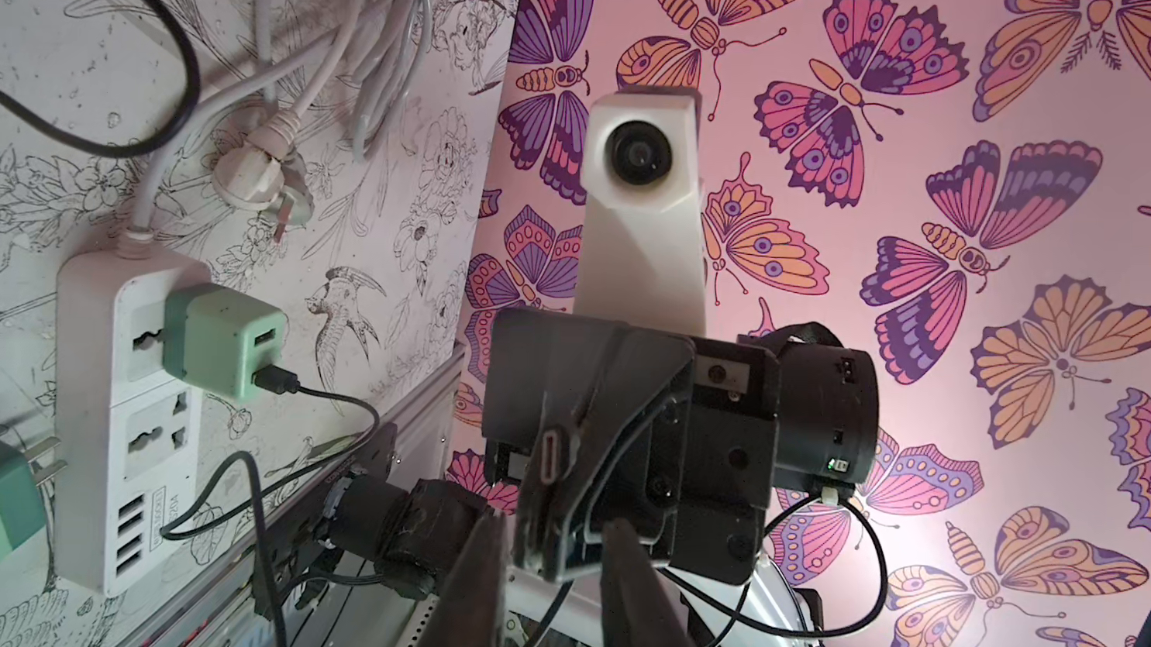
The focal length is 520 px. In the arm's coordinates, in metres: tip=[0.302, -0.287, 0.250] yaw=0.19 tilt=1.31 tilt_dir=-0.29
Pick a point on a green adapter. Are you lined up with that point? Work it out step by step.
Green adapter: at (225, 328)
Spot straight below the gripper: left of the image
Gap right in the image: about 0.051 m
Gap up in the image: about -0.101 m
Image right, in the arm's axes = (cos(yaw), sin(yaw)) = (cos(0.19), sin(0.19)) = (0.982, 0.189)
Image up, in the arm's axes = (-sin(yaw), cos(yaw)) = (-0.189, 0.982)
Move = gap right * image right + gap up * image up = 0.051 * (0.982, 0.189) + (-0.101) * (-0.189, 0.982) = (0.069, -0.090) m
Goal = tip + move = (0.302, -0.287) + (0.069, -0.090) = (0.371, -0.377) m
Length of the move = sqrt(0.069^2 + (-0.090)^2) = 0.113 m
Lined up (within 0.02 m)? 0.113 >= 0.02, so no
